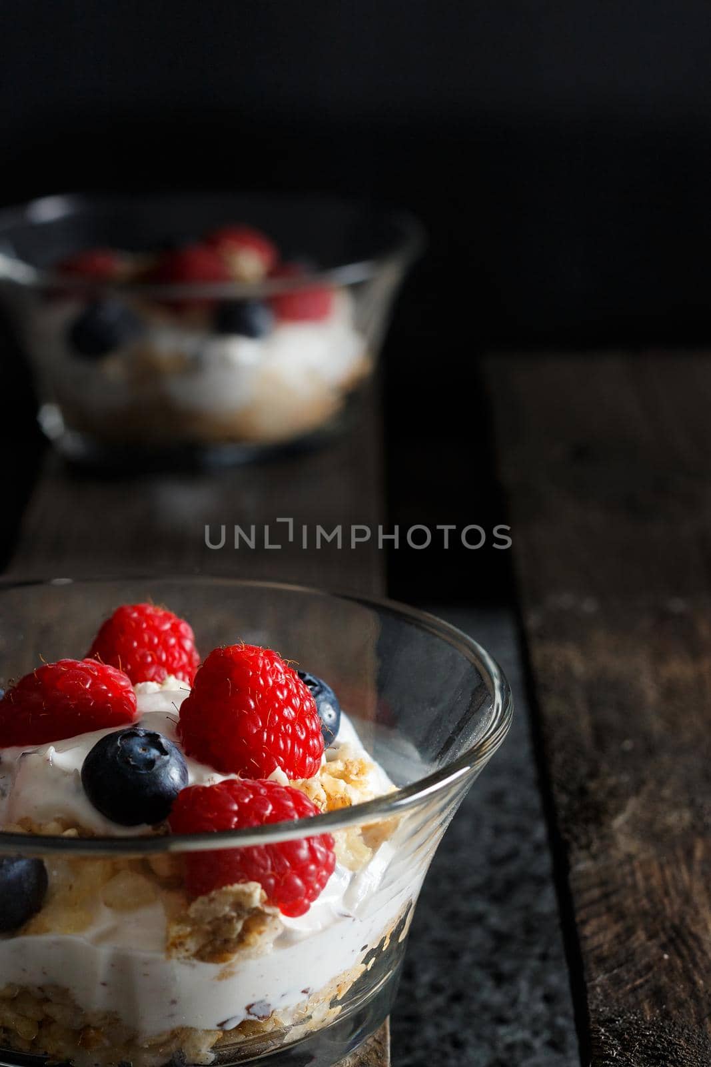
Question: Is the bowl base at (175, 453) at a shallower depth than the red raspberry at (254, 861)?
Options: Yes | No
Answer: No

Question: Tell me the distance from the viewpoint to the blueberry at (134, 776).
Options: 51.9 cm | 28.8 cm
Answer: 28.8 cm

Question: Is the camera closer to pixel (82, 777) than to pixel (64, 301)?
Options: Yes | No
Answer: Yes

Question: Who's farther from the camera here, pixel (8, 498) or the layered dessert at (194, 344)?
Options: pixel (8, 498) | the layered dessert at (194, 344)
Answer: pixel (8, 498)

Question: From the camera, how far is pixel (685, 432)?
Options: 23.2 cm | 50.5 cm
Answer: 50.5 cm

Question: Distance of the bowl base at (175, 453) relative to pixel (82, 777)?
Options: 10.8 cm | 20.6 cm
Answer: 20.6 cm

